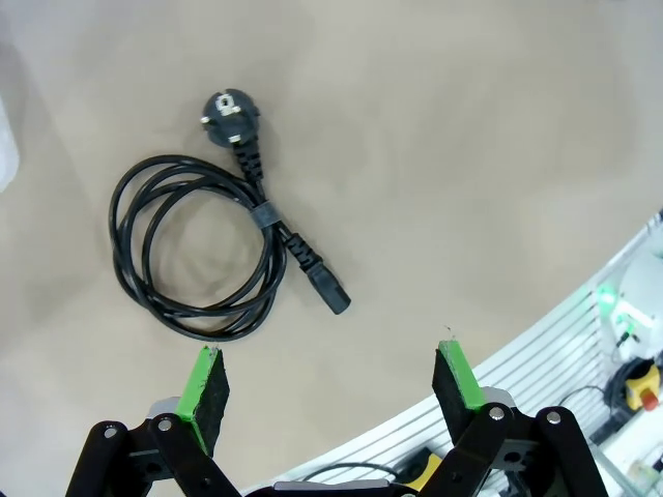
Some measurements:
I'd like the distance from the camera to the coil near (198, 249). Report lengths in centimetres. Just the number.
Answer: 25.8
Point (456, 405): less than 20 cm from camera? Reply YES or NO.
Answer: YES
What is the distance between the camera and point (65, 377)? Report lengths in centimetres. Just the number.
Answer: 26.3
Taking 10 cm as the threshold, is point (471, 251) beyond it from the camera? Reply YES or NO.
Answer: YES
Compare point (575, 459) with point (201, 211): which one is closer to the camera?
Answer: point (575, 459)
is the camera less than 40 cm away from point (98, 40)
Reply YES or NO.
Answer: YES
